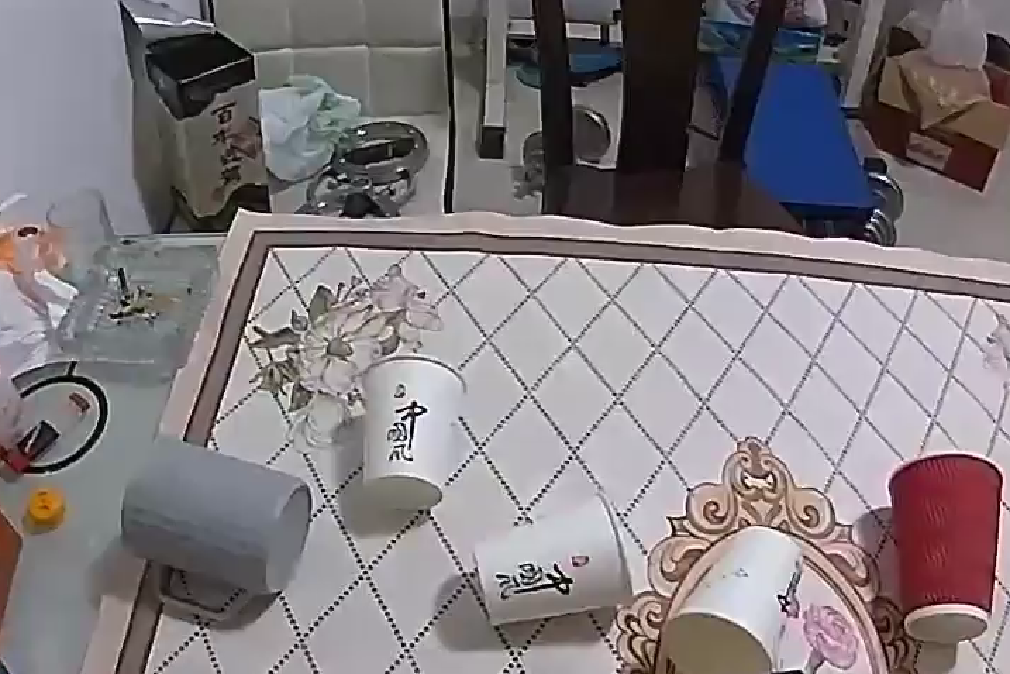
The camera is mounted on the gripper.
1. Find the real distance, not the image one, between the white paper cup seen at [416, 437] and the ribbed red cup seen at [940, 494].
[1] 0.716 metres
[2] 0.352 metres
[2]
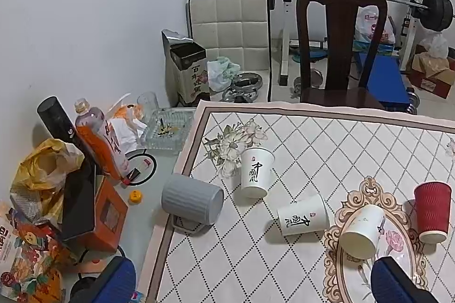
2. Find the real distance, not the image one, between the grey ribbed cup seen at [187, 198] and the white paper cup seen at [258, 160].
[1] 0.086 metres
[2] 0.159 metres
[2]
